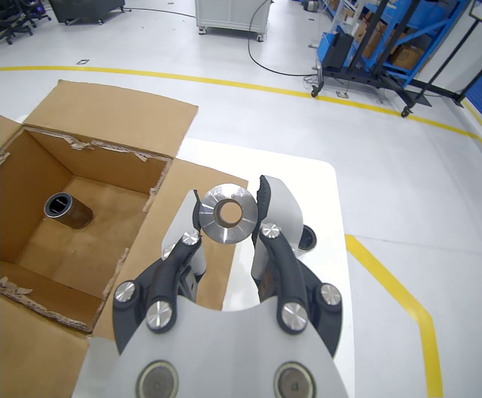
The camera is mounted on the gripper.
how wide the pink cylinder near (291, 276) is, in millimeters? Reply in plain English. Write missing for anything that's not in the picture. missing
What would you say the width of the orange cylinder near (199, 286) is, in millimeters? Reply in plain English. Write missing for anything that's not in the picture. missing
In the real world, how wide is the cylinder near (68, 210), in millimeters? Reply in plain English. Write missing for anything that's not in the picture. Looks like 52mm.
